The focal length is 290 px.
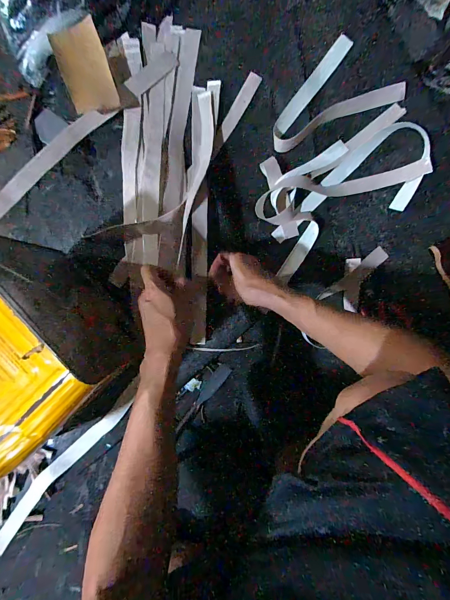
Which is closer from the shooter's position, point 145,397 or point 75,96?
point 145,397

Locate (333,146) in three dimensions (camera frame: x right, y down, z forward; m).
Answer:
(0.200, -0.283, 0.529)

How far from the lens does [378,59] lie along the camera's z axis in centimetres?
53.9

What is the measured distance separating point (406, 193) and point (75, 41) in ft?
2.072

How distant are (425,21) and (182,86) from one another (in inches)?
18.58

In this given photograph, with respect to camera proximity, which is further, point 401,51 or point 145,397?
point 401,51

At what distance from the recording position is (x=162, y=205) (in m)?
0.494

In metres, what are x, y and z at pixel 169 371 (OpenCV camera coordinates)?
(-0.064, 0.081, 0.328)

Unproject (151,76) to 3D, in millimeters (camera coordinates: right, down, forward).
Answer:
(-136, -416, 535)

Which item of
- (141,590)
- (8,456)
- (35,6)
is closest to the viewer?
(141,590)

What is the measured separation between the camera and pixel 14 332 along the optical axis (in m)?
0.298

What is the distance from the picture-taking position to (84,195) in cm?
52.1

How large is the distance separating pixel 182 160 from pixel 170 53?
20.3cm

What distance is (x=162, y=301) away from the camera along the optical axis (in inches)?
13.97

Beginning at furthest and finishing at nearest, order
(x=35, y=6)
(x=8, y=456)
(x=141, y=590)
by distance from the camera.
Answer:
(x=35, y=6)
(x=8, y=456)
(x=141, y=590)

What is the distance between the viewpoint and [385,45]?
535 mm

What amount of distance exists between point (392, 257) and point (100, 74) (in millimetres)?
622

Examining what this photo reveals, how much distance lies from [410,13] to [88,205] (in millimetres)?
690

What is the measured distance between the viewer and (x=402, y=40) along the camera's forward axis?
0.538m

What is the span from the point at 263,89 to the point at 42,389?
23.48 inches

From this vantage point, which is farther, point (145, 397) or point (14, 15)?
point (14, 15)

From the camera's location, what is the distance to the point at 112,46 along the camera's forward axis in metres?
0.520

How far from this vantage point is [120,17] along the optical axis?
1.696ft
